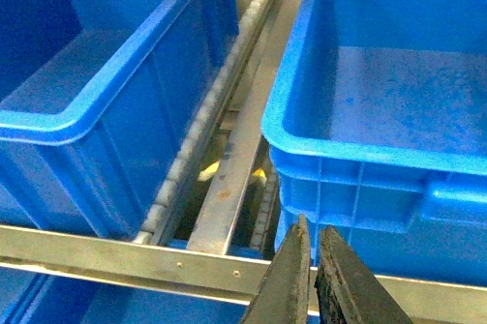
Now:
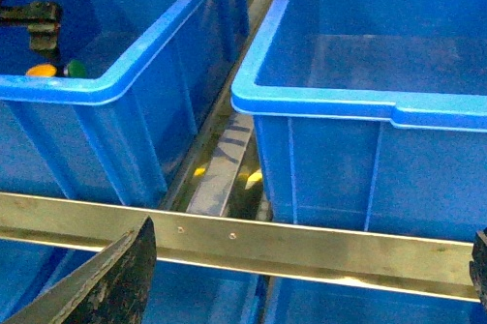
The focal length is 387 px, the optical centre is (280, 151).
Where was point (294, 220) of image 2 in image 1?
hidden
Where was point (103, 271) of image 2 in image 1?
on the gripper
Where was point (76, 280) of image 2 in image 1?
on the gripper
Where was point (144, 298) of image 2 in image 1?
on the gripper
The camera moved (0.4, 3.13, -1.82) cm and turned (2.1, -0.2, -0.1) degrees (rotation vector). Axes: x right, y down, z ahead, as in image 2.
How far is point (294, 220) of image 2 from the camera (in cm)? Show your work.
Same point in image 1: hidden, so can't triangulate
Depth ≈ 38.2 cm
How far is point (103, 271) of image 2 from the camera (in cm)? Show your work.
Same point in image 1: it moves with the camera, so can't triangulate
Depth ≈ 7.7 cm
